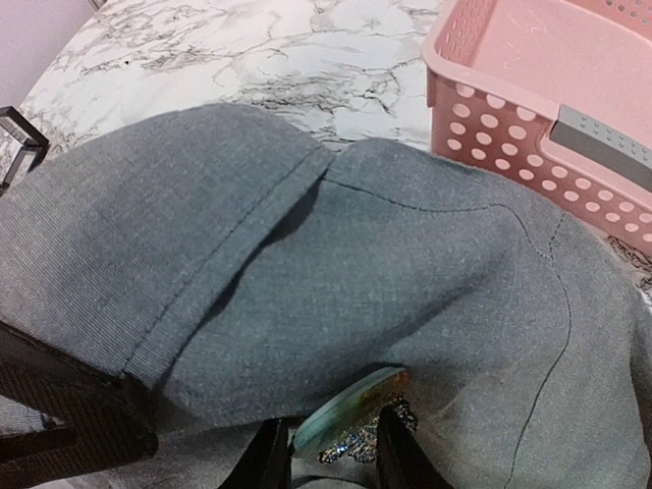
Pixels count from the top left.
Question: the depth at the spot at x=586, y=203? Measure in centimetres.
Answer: 15.5 cm

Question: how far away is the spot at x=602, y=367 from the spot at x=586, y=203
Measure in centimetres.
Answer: 8.8 cm

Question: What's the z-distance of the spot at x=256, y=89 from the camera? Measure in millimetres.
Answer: 258 mm

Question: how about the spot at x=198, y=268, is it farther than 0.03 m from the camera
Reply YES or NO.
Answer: YES

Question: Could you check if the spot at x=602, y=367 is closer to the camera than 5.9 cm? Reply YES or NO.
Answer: NO

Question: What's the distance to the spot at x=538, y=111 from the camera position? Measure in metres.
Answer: 0.113 m

